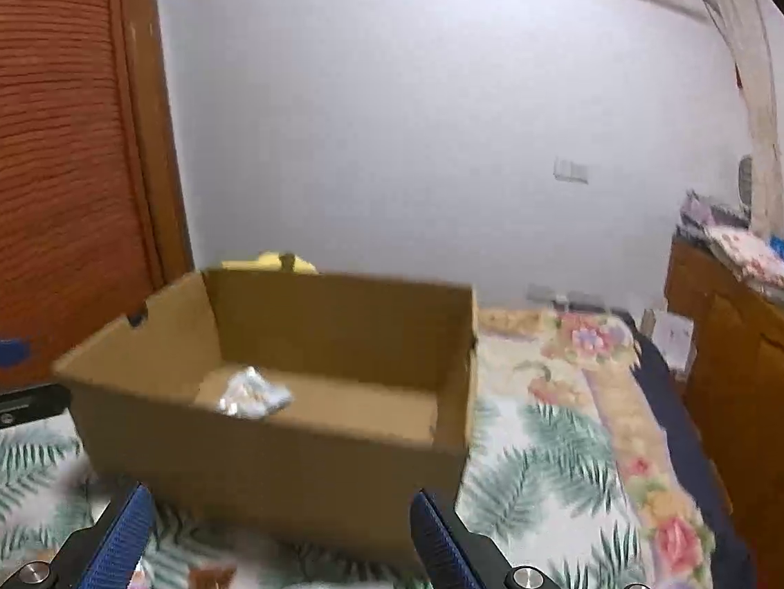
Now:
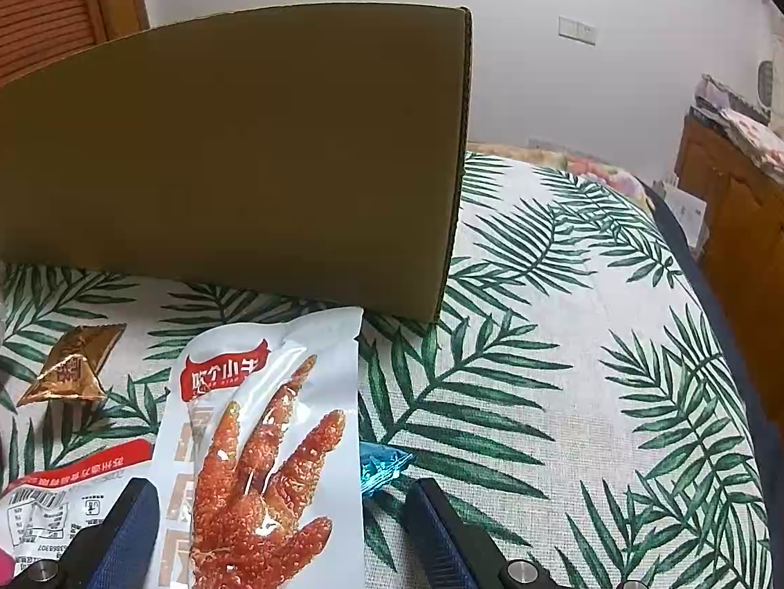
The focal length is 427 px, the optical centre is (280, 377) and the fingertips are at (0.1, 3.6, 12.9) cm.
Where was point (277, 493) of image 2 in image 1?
out of view
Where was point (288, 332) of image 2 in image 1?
out of view
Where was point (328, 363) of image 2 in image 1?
out of view
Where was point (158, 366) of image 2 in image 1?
out of view
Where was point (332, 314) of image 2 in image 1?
[375, 587]
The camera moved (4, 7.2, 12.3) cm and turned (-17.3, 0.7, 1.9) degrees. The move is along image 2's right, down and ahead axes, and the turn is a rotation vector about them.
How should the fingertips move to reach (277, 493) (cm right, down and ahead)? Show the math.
Same point in image 1: out of view, so can't triangulate
Depth by eye ≈ 10.8 cm
Right of the camera = (x - centre x) × depth / focal length = (277 - 280) × 10.8 / 427 = -0.1 cm
Down from the camera = (y - centre y) × depth / focal length = (493 - 377) × 10.8 / 427 = 2.9 cm
From the fingertips = (right, down, depth) - fingertips = (-0.1, 2.9, 10.8) - (0.1, 3.6, 12.9) = (-0.2, -0.7, -2.1) cm
Between the fingers? maybe
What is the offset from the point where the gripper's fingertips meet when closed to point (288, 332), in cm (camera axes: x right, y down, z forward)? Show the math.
Same point in image 1: out of view, so can't triangulate
Depth by eye ≈ 14.3 cm
Right of the camera = (x - centre x) × depth / focal length = (288 - 280) × 14.3 / 427 = 0.3 cm
Down from the camera = (y - centre y) × depth / focal length = (332 - 377) × 14.3 / 427 = -1.5 cm
From the fingertips = (right, down, depth) - fingertips = (0.3, -1.5, 14.3) - (0.1, 3.6, 12.9) = (0.2, -5.1, 1.4) cm
Between the fingers? no
